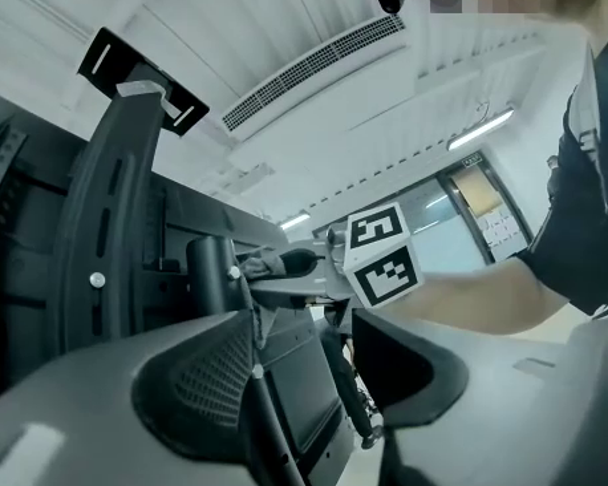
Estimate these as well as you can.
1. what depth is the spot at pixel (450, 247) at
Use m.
3.03
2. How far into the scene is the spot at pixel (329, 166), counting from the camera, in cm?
261
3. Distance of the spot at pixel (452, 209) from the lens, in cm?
308
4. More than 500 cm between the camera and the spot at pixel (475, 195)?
Nope.
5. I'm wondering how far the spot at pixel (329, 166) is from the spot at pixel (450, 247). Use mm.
2503
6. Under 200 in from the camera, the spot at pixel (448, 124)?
Yep.
